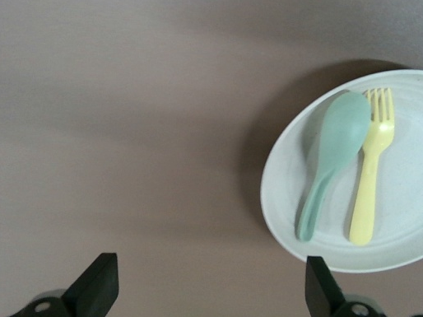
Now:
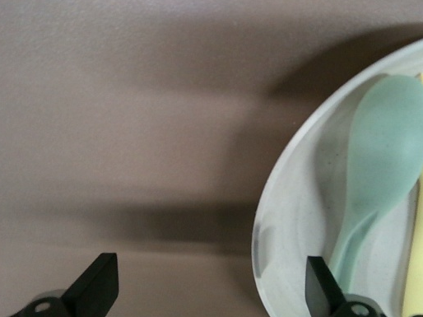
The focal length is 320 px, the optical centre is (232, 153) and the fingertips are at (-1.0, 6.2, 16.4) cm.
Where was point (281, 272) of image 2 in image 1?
[277, 203]
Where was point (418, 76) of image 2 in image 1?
[365, 92]
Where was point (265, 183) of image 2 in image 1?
[272, 148]
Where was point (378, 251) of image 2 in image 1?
[337, 193]
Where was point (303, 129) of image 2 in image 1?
[297, 117]
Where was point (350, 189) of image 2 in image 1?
[320, 154]
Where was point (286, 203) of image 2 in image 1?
[283, 160]
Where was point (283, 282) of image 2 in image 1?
[278, 208]
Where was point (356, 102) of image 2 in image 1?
[328, 104]
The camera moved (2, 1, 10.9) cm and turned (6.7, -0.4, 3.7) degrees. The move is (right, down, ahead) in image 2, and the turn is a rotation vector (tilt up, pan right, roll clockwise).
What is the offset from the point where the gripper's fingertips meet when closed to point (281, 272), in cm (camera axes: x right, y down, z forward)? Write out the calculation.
In image 1: (277, 203)
Lens distortion: small
Corrected for the turn = (277, 203) rotated by (-6.7, 0.4, -3.7) degrees = (285, 239)
Disparity in y = 239 - 272 = -33 px
Pixels from centre = 239 - 153 = 86 px
Depth = (focal length × move down - pixels from centre × move ahead) / disparity = (320 × 1 - 86 × 10.9) / (-33) = (320 - 937.4) / (-33) = -617.4 / (-33) = 18.7 cm
Right of the camera = (x - centre x) × depth / focal length = (281 - 232) × 18.7 / 320 = 2.9 cm
Down from the camera = (y - centre y) × depth / focal length = (272 - 153) × 18.7 / 320 = 7.0 cm
From the fingertips = (right, down, depth) - fingertips = (2.9, 7.0, 18.7) - (-1.0, 6.2, 16.4) = (3.9, 0.8, 2.3) cm
Between the fingers? no
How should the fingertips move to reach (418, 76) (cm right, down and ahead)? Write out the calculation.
In image 1: (365, 92)
Lens distortion: small
Corrected for the turn = (365, 92) rotated by (-6.7, 0.4, -3.7) degrees = (362, 122)
Disparity in x = 362 - 418 = -56 px
Pixels from centre = 362 - 232 = 130 px
Depth = (focal length × move right - pixels from centre × move ahead) / disparity = (320 × 2 - 130 × 10.9) / (-56) = (640 - 1417) / (-56) = -777 / (-56) = 13.9 cm
Right of the camera = (x - centre x) × depth / focal length = (418 - 232) × 13.9 / 320 = 8.1 cm
Down from the camera = (y - centre y) × depth / focal length = (76 - 153) × 13.9 / 320 = -3.3 cm
From the fingertips = (right, down, depth) - fingertips = (8.1, -3.3, 13.9) - (-1.0, 6.2, 16.4) = (9.1, -9.5, -2.5) cm
Between the fingers? no
